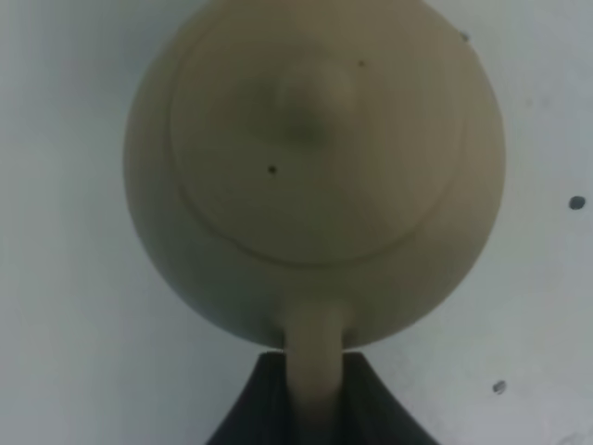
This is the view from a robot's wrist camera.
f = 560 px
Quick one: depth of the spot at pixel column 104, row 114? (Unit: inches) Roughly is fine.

10

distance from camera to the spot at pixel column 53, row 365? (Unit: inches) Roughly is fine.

11

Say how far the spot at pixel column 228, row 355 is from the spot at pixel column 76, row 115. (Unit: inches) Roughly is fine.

5

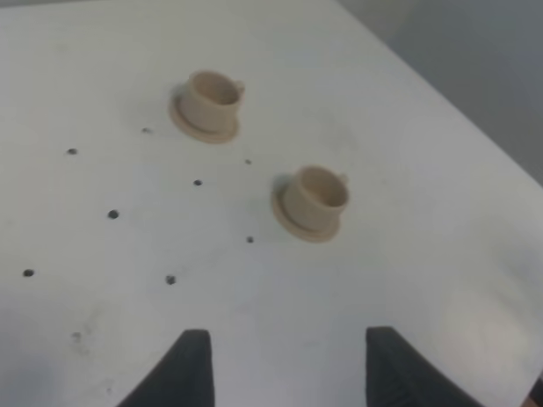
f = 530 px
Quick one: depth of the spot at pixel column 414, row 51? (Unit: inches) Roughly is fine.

40

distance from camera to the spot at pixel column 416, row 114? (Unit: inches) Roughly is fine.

25

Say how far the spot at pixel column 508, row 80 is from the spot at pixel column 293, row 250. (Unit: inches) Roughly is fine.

26

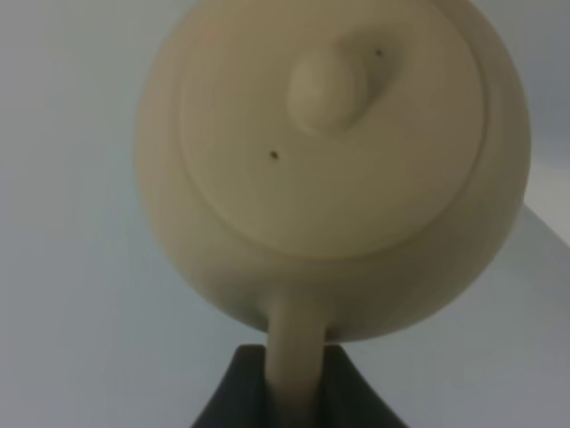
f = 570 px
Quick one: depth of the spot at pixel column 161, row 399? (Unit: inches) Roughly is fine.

11

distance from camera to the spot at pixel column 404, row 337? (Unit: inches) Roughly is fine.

12

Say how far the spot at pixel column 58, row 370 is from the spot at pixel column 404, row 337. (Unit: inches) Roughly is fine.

7

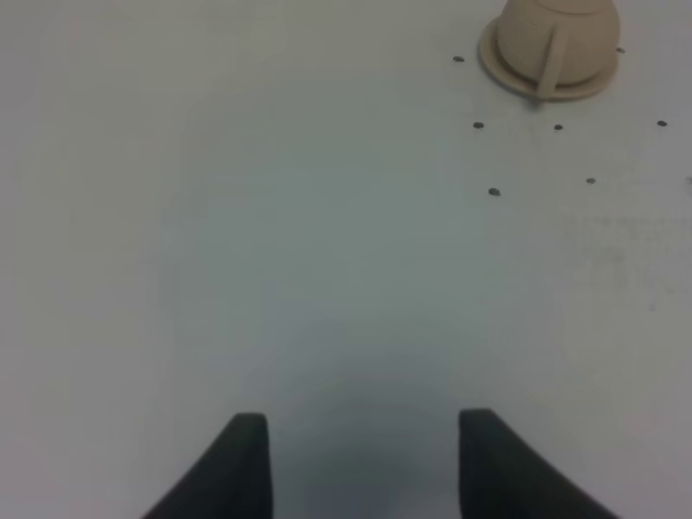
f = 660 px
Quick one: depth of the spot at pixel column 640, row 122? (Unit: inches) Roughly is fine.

18

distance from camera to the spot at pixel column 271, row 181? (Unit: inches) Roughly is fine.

16

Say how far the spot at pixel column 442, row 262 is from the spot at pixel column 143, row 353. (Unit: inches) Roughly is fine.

7

